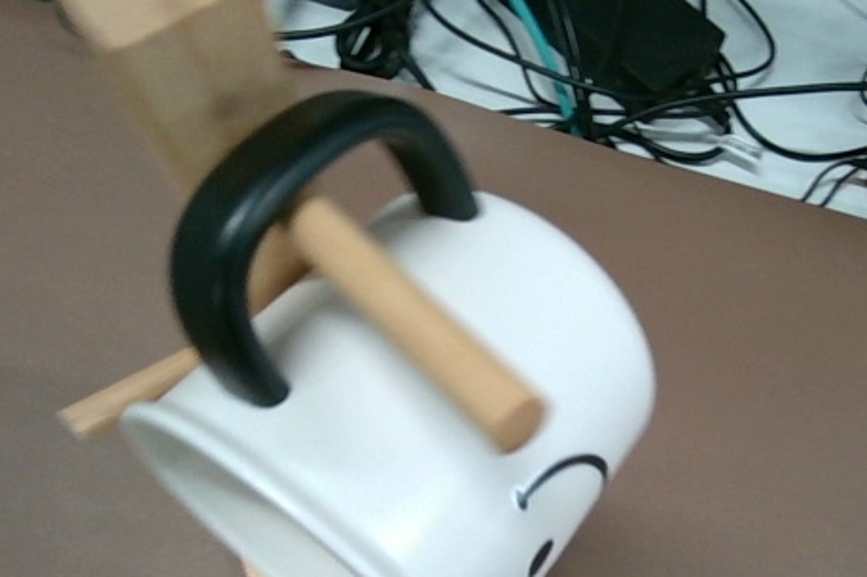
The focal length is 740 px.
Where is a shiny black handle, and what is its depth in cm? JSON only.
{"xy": [256, 182], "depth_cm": 10.2}
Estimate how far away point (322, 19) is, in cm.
52.9
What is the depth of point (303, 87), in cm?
49.9
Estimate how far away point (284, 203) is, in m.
0.106
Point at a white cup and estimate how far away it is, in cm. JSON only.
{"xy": [370, 500], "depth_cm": 12.4}
